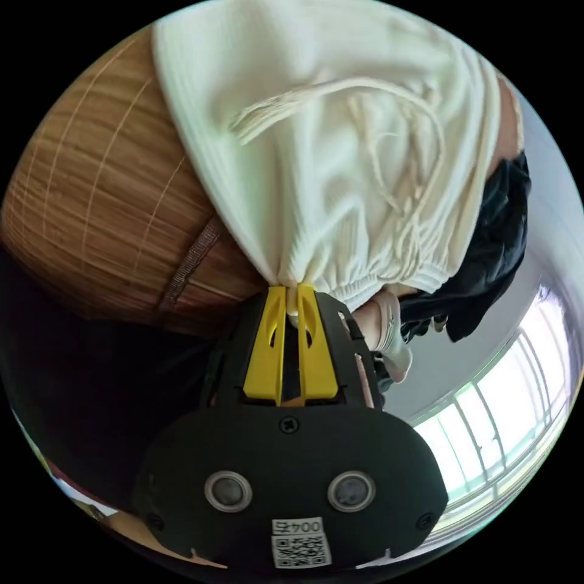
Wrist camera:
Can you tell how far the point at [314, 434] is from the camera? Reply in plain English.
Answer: Judging by eye, the point at [314, 434] is 1.7 inches from the camera.
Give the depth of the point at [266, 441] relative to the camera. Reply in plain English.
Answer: From the viewpoint of this photo, the point at [266, 441] is 1.6 inches away.
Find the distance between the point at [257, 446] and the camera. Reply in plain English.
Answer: Along the camera's viewing axis, the point at [257, 446] is 1.5 inches out.
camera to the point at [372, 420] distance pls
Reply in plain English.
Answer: Looking through the camera, the point at [372, 420] is about 1.7 inches away.
